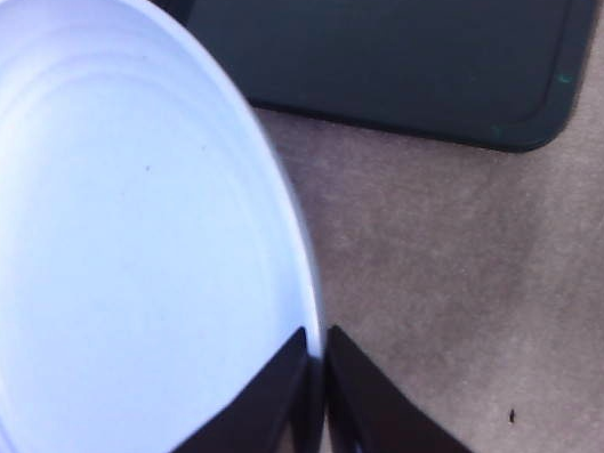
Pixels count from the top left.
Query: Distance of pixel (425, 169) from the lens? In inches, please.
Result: It's roughly 10.7 inches from the lens.
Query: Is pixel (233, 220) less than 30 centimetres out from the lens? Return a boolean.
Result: True
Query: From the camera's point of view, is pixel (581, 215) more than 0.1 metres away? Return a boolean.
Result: True
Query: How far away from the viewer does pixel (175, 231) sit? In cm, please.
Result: Looks like 14.6 centimetres.
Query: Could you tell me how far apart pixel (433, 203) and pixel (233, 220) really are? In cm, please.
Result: I get 15.6 centimetres.
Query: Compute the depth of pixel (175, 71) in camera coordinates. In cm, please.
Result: Approximately 13.4 centimetres.
